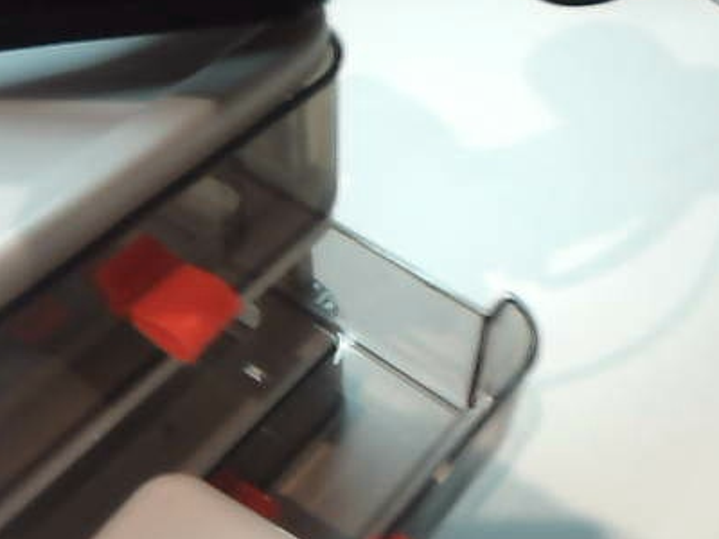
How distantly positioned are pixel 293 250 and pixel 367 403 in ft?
0.35

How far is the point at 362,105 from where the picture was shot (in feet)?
1.29

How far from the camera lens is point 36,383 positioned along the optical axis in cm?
14.9

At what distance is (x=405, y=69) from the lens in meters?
0.41

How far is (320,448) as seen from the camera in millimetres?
274

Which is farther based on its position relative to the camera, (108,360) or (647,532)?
(647,532)

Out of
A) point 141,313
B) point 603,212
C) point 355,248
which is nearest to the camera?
point 141,313

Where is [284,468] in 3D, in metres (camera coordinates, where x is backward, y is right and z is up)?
(-0.267, -0.025, -0.066)

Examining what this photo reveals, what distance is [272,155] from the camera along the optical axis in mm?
173

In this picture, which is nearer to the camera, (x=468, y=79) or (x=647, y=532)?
(x=647, y=532)

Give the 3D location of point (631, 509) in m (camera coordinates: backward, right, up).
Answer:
(-0.257, 0.088, -0.077)

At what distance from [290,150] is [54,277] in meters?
0.06

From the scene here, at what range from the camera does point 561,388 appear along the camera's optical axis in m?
0.29

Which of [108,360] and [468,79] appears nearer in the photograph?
[108,360]

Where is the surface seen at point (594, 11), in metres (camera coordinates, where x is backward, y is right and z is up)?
(-0.442, 0.125, 0.137)

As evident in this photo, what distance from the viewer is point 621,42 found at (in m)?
0.42

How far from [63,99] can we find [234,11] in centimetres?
3.4

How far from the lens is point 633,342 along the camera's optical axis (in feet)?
0.98

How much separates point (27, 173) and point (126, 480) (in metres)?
0.10

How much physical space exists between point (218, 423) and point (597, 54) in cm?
29.5

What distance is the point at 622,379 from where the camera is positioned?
0.949 ft

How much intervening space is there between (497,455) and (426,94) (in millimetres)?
196

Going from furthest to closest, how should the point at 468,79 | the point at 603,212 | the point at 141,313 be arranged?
the point at 468,79 > the point at 603,212 > the point at 141,313
